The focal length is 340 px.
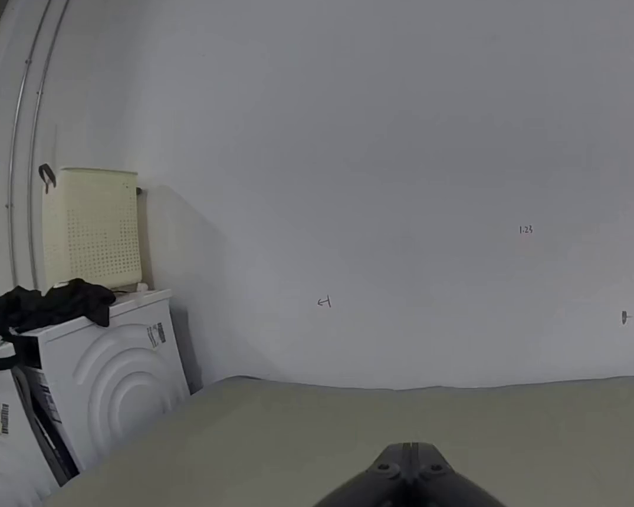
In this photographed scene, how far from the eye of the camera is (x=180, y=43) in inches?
51.86

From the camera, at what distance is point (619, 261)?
71.2 centimetres

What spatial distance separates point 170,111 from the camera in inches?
52.76

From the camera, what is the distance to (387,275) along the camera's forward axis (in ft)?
3.302

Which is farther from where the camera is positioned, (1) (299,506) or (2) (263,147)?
(2) (263,147)

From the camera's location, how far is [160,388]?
3.602 feet

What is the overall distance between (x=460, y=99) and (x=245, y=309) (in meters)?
1.011

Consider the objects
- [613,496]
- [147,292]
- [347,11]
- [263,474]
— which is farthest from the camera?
[147,292]

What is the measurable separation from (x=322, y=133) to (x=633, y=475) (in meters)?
1.214

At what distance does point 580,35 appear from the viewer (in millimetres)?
706

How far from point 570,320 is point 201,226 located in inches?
52.45

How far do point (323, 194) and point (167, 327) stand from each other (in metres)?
0.748

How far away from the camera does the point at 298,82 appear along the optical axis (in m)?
1.091

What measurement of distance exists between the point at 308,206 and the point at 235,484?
81.7 cm

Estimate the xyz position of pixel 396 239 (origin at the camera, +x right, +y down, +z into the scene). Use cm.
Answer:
(23.6, -4.5, 98.9)

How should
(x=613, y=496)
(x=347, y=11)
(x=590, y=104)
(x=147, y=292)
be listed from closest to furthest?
1. (x=613, y=496)
2. (x=590, y=104)
3. (x=347, y=11)
4. (x=147, y=292)

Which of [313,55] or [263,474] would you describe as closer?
[263,474]

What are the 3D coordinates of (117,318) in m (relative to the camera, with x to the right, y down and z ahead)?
(-0.661, 0.180, 0.984)

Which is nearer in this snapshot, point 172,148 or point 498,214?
point 498,214

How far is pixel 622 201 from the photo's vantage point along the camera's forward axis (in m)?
0.700

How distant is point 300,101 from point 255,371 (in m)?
0.978

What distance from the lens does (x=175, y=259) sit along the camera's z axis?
1.366 metres

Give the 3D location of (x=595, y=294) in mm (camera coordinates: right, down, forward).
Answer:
(814, 101, 748)
